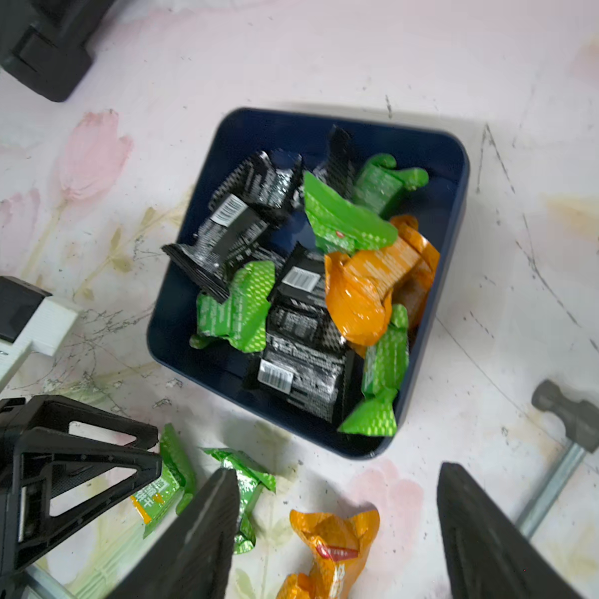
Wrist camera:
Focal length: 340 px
**Sweeping the hammer at <586, 419> away from the orange packet at <331, 545> means moving it which way in the image, left or right?
Options: left | right**
right

**Turn this photo upside down. Is the hammer at <586, 419> then to the left or right of the gripper?
Options: right | left**
left

**Scanning this photo from bottom to top, which do you reach first, the hammer at <586, 419> or the orange packet at <331, 545>?
Options: the hammer | the orange packet**
the orange packet

**If this photo were printed as a transparency, would the navy storage box at <400, 142> appear on the right or left when viewed face-down?
Options: left | right**
left

